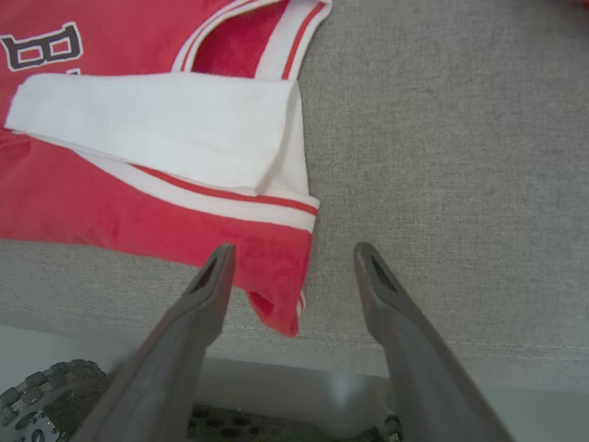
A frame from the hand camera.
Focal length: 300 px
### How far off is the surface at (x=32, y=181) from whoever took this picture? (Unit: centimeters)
Maybe 16.6 cm.

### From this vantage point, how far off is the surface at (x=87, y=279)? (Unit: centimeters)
17.9 cm.

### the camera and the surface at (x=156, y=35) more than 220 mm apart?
nope

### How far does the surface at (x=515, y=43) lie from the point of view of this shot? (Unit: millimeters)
Looks like 122 mm.

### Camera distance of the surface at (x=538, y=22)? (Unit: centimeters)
Roughly 12.1 cm.

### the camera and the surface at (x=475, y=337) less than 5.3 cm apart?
nope

